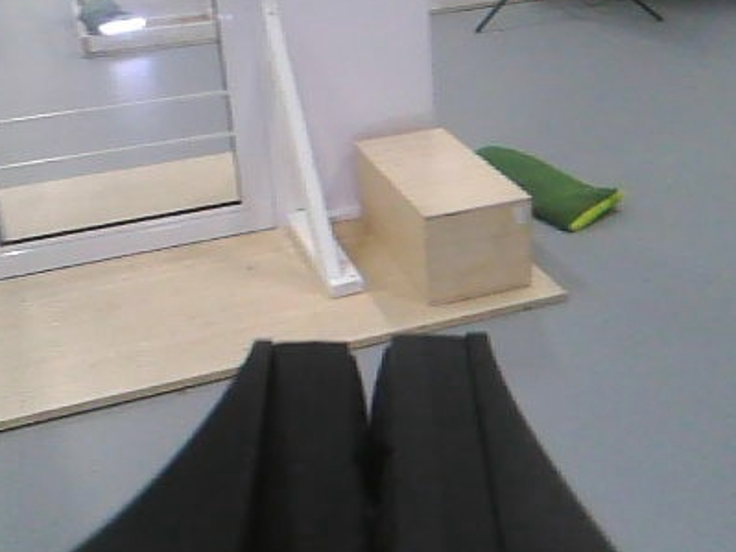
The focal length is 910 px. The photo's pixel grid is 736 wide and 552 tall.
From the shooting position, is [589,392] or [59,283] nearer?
[589,392]

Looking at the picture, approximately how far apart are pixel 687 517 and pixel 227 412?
1389 millimetres

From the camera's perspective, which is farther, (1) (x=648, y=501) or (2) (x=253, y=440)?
(1) (x=648, y=501)

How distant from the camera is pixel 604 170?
2.522m

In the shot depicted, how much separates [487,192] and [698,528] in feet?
2.528

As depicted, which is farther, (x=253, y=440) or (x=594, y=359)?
(x=594, y=359)

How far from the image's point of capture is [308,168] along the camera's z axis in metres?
1.935

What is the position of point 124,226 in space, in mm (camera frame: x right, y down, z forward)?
(-524, -108, 1967)

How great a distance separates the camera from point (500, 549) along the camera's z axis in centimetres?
9.8

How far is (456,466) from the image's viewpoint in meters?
0.111

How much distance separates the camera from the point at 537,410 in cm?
161.2

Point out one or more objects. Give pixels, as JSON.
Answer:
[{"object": "transparent door", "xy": [91, 41]}]

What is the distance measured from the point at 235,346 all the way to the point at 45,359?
1.207 ft

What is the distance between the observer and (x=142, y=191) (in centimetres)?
192.8

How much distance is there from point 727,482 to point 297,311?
84.9 cm

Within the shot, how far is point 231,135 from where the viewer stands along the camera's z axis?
188.5 cm

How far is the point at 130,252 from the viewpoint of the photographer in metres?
2.060

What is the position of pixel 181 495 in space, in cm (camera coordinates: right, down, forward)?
(-2.1, 2.4, 10.5)
